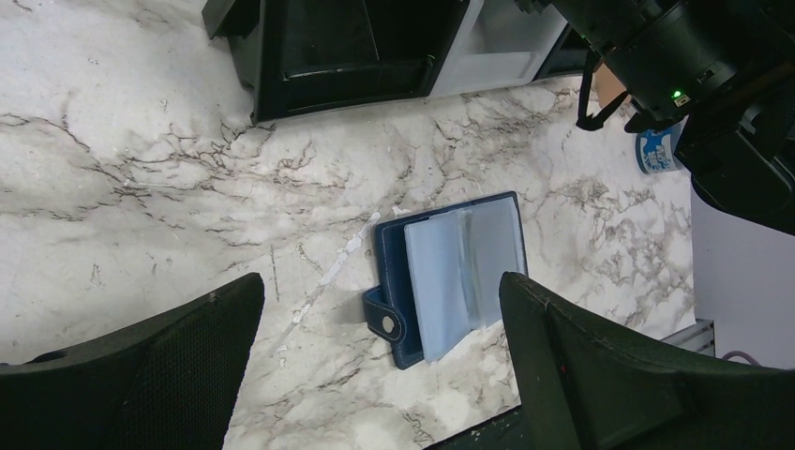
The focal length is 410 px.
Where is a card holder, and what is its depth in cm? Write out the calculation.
Position in the image: (478, 230)
Edges: (430, 212), (460, 337)
Apparent span = √((460 - 430)² + (337 - 212)²) = 129 px
Real span ≈ 9.8 cm
Distance = focal length × real span / apparent span = 410 × 9.8 / 129 = 31.1 cm
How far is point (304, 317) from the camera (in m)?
0.243
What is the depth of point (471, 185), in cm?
33.7
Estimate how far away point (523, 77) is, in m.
0.328
